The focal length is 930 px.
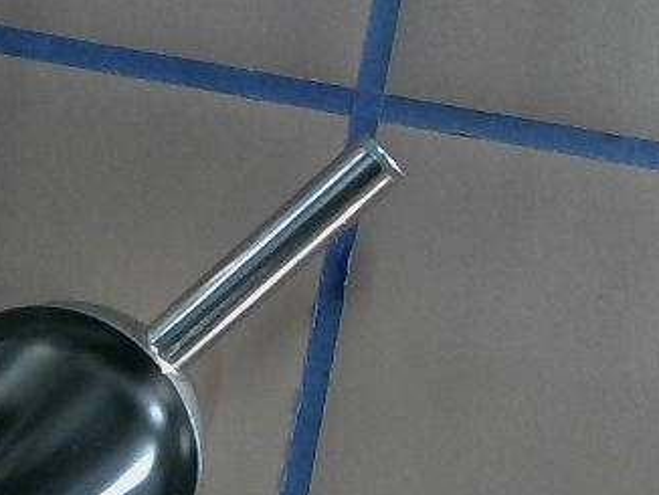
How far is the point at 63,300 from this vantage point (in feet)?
1.102

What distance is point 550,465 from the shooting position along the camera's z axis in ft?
1.122

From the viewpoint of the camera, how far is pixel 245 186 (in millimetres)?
337

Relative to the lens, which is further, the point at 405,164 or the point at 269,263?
the point at 405,164

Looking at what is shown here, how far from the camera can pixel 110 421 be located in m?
0.300

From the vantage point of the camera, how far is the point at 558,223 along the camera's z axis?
34.2 cm

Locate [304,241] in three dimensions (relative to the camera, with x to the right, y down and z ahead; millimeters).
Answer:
(-8, -2, 286)

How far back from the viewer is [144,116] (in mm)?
336

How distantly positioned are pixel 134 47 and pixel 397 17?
9.5cm

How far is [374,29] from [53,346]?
158 mm

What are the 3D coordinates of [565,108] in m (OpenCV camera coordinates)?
(0.084, -0.050, 0.342)

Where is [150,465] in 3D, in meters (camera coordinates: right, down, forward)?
(-0.058, 0.071, 0.300)

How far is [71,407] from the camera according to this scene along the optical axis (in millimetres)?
301

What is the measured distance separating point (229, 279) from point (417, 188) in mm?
86

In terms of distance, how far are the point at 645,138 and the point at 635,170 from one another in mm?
12

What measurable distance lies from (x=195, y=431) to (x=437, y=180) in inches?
4.92

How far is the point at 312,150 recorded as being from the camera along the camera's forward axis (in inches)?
13.31

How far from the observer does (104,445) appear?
301 mm

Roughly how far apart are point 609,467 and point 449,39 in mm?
166

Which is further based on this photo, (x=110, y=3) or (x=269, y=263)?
(x=110, y=3)
